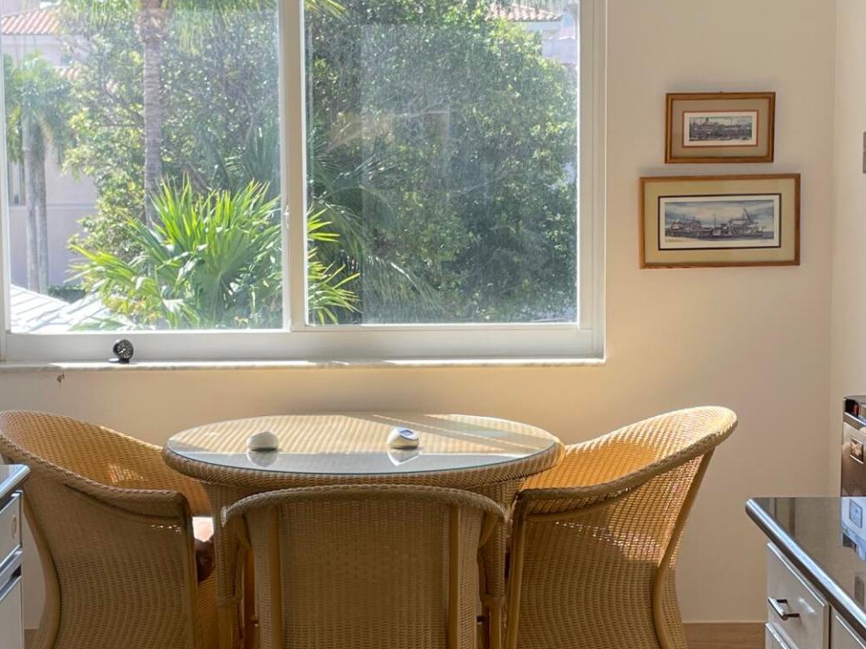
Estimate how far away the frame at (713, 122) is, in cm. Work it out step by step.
Edges: (665, 127), (774, 126)
Physical span ≈ 31.8 cm
Span in the image = √((774 − 665)² + (127 − 126)²) = 109 px
Focal length ≈ 1890 px
Depth = focal length × physical span / span in the image = 1890 × 31.8 / 109 = 551.4 cm
